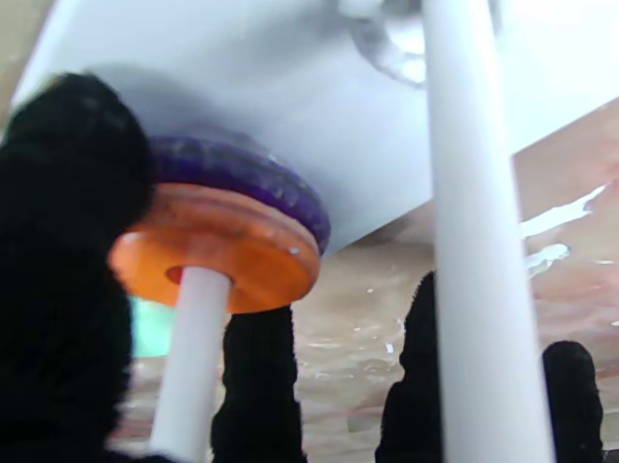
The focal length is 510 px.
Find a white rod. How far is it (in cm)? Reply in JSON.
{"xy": [182, 382], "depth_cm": 10.9}
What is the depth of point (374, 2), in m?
0.089
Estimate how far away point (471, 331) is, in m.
0.059
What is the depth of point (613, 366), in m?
0.344
